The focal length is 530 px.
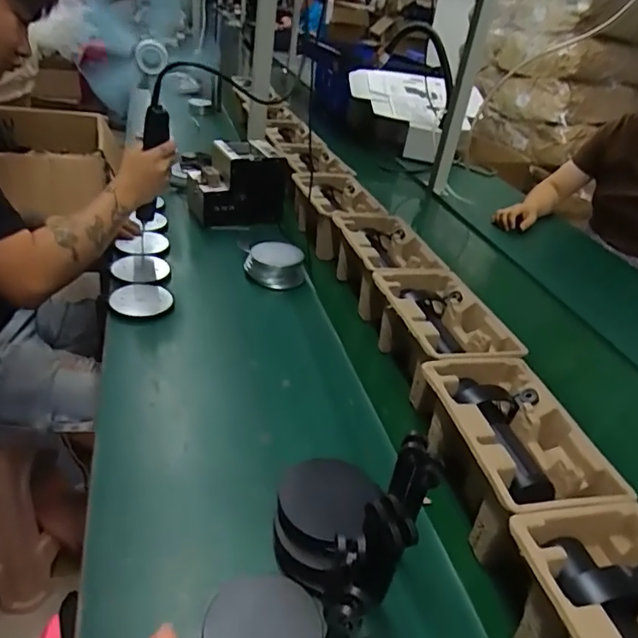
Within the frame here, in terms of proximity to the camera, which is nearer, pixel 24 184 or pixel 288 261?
pixel 288 261

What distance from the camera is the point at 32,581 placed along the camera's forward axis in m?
1.089

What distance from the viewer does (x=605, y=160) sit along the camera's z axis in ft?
4.592

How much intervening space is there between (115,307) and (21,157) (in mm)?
533

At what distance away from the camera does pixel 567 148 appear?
7.030 ft

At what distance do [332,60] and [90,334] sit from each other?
5.490ft

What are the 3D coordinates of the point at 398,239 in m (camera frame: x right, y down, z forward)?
(0.146, -0.145, 0.977)

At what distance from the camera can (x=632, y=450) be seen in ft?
4.317

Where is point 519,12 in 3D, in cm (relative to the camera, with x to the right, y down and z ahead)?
(83.0, -126.9, 221.1)

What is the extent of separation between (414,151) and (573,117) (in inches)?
31.74

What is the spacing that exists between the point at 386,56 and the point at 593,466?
151.7cm

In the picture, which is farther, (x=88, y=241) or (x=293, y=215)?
(x=293, y=215)

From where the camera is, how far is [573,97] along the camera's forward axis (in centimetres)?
209.4

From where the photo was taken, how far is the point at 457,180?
1547mm

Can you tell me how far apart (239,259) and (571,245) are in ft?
2.650

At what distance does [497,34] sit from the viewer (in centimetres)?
239.2

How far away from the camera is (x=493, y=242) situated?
135.9 centimetres

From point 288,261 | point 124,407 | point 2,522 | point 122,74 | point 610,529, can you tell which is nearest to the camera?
point 610,529

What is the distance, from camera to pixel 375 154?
1.786 meters

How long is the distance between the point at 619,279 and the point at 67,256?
45.51 inches

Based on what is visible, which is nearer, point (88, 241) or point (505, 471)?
point (505, 471)

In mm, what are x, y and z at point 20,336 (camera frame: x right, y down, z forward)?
(-519, 31, 930)

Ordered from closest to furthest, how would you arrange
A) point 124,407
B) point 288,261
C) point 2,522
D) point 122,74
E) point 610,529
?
1. point 610,529
2. point 124,407
3. point 288,261
4. point 2,522
5. point 122,74
